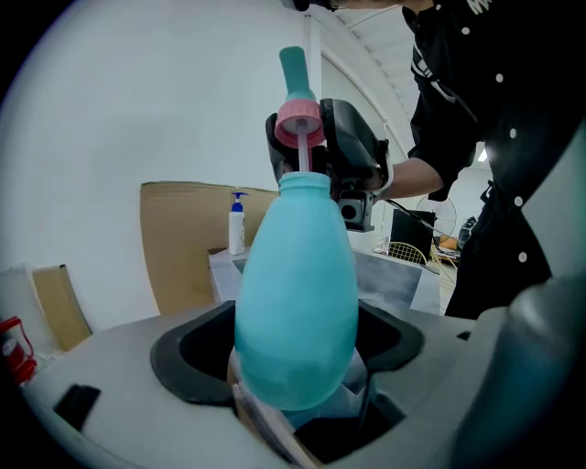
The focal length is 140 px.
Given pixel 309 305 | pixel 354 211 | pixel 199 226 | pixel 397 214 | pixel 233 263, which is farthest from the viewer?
pixel 397 214

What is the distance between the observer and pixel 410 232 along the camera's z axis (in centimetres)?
103.5

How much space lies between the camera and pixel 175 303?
0.34 metres

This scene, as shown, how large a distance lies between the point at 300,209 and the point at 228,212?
41.9 cm

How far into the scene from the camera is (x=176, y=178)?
1.066 feet

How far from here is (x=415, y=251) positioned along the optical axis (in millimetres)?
976

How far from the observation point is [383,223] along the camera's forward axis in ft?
6.20

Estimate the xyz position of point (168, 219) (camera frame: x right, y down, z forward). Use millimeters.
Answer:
(-361, -37, 322)

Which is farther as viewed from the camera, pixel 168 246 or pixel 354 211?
pixel 168 246

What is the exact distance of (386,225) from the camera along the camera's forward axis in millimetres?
2020

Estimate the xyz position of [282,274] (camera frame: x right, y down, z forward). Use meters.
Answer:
(-0.005, 0.020, 0.064)

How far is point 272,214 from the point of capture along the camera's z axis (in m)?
0.08

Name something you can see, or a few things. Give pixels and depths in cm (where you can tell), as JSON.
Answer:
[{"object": "thin dip tube", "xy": [304, 155]}, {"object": "spray bottle", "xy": [297, 293], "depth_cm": 6.1}]

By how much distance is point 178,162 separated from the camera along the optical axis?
0.32 metres

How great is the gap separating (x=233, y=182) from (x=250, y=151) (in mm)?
137

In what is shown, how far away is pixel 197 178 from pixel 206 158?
0.237ft

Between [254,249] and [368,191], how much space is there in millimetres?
136

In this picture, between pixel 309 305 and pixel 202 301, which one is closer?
pixel 309 305
